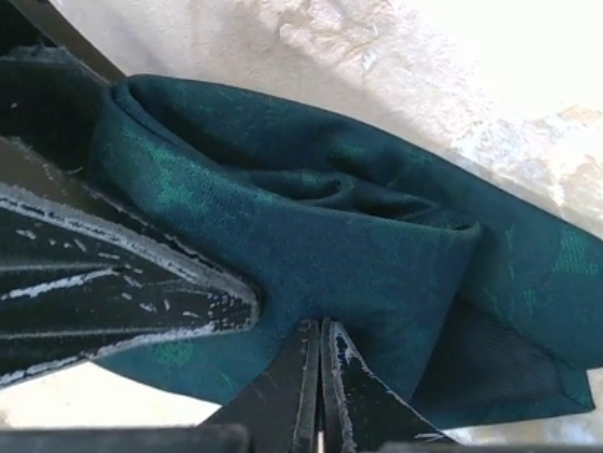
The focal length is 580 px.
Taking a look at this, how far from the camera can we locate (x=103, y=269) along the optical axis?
123 millimetres

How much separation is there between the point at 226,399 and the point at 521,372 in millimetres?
80

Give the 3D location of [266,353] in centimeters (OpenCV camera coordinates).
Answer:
(-0.9, 3.2, 14.7)

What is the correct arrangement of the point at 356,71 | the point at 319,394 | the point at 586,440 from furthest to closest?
the point at 356,71 > the point at 319,394 > the point at 586,440

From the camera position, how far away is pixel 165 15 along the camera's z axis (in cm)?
19.8

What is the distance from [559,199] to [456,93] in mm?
40

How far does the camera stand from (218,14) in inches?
7.44

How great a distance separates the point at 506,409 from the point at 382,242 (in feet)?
0.211

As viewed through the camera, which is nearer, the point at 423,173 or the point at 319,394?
the point at 319,394

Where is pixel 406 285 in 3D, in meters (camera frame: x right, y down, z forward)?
(0.025, 0.014, 0.137)

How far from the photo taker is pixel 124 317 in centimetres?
13.3

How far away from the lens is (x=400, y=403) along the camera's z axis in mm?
88

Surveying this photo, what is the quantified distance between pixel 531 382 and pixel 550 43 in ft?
0.292

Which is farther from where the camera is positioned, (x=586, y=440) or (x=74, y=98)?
(x=74, y=98)

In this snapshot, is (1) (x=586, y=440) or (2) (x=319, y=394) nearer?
(1) (x=586, y=440)

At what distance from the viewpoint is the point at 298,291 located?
139 millimetres

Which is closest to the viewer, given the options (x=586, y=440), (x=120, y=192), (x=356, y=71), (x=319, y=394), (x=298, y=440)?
(x=586, y=440)

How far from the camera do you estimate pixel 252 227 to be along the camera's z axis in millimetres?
135

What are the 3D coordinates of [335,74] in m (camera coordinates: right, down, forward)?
(0.010, -0.045, 0.175)

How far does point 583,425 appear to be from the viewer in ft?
0.507

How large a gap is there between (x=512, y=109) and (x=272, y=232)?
7.4cm

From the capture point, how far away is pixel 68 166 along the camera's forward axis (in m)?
0.157

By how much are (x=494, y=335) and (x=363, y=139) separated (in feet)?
0.211
